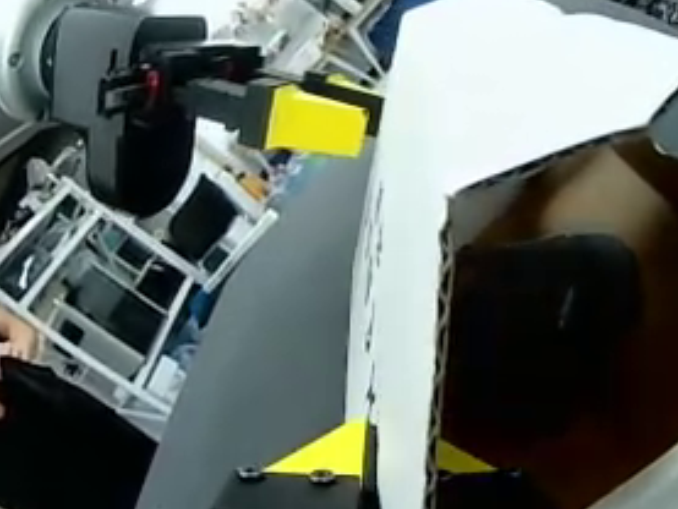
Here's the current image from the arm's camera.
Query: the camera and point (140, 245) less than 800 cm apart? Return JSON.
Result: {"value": true}
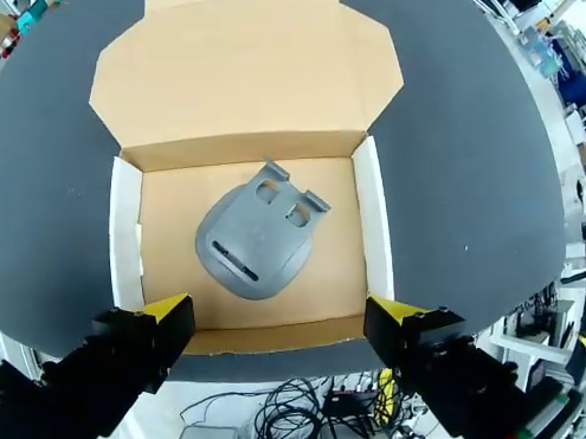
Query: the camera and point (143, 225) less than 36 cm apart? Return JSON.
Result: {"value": true}
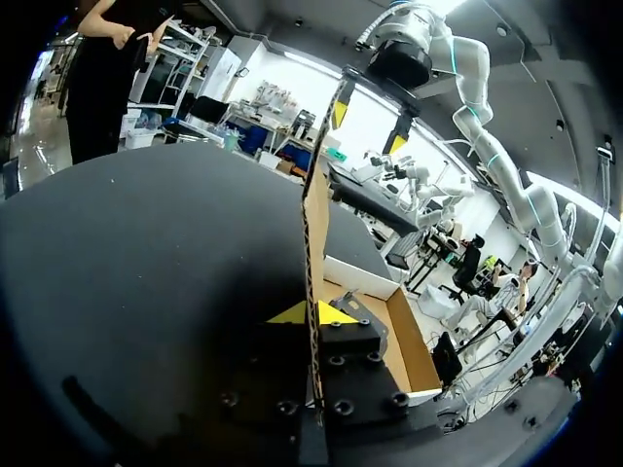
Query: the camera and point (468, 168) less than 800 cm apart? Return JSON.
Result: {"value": true}
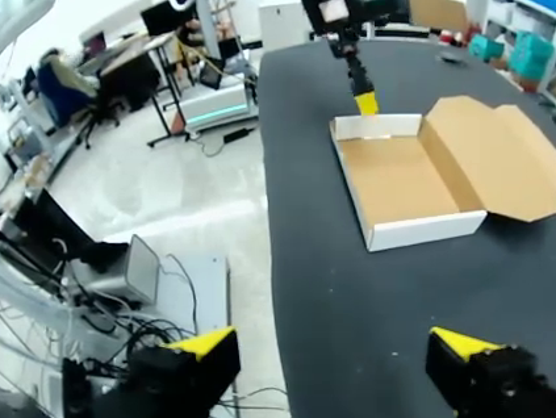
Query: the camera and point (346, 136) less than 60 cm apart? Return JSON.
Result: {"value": true}
